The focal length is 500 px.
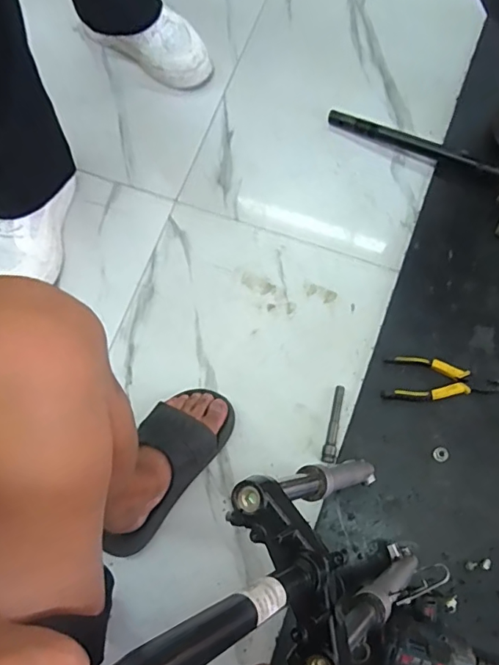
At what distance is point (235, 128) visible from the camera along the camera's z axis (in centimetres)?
106.1

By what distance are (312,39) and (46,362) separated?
1.01 meters

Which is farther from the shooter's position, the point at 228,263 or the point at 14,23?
the point at 228,263

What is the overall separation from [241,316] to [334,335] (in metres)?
0.16

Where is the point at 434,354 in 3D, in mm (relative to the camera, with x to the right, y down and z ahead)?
(318, 43, 838)

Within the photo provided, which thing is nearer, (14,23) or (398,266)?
(14,23)

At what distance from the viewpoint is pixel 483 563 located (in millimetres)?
688

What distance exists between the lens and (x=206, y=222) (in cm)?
99.6

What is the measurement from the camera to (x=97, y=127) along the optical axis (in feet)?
3.57

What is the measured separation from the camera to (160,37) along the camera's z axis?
1.07 metres

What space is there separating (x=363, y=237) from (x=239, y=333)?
287 mm

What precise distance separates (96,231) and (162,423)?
0.40 meters

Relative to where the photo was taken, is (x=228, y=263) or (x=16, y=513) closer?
(x=16, y=513)

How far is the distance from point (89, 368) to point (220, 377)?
19.38 inches

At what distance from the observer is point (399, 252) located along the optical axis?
922 mm

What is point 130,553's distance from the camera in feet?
2.50

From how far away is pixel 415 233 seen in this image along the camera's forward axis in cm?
93.4

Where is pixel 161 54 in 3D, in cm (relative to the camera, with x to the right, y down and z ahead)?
(-15.0, -48.9, 107.4)

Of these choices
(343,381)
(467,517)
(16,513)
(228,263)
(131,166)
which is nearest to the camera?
(16,513)

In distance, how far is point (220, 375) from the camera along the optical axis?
2.852 feet

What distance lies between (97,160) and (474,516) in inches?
37.66

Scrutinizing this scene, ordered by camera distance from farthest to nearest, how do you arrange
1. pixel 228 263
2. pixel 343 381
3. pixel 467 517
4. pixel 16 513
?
pixel 228 263 → pixel 343 381 → pixel 467 517 → pixel 16 513

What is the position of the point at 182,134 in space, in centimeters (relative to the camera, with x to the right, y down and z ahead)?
(-11.7, -35.3, 106.4)
